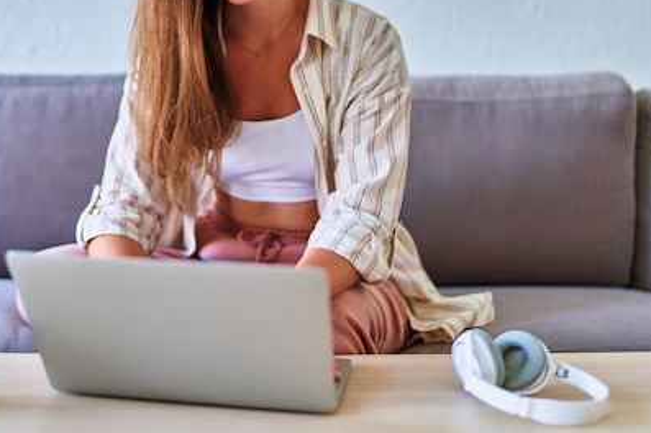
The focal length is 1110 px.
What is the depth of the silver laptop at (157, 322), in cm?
104.0
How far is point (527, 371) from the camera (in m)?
1.120
